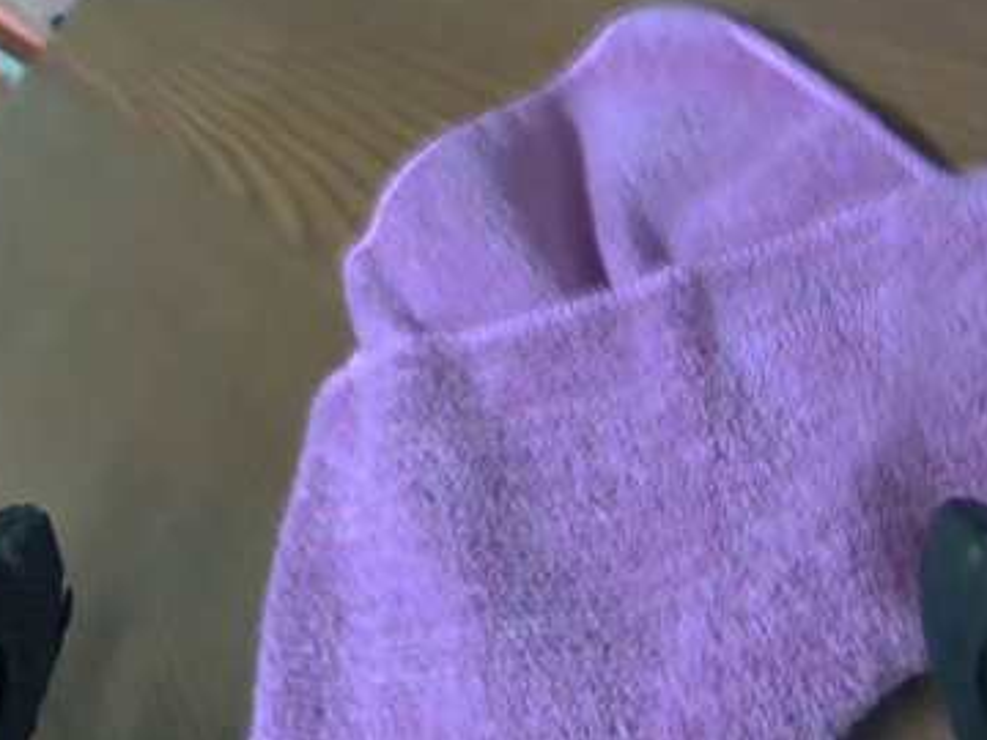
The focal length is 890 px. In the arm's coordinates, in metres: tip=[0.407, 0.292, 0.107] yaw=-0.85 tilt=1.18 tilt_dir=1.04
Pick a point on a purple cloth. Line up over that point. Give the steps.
Purple cloth: pixel (738, 335)
Where the gripper would land: (822, 719)
Offset right in the image ≈ -0.002 m
Offset up in the image ≈ 0.084 m
Image right, in the arm's axes = (cos(yaw), sin(yaw)) = (cos(-0.85), sin(-0.85)) = (0.660, -0.751)
Image up, in the arm's axes = (-sin(yaw), cos(yaw)) = (0.751, 0.660)
Move = offset right * image right + offset up * image up = -0.002 * (0.660, -0.751) + 0.084 * (0.751, 0.660) = (0.062, 0.057) m
Goal = tip + move = (0.407, 0.292) + (0.062, 0.057) = (0.469, 0.349) m
Length of the move = sqrt(0.062^2 + 0.057^2) = 0.084 m
Lined up already (within 0.02 m)? 0.084 >= 0.02, so no
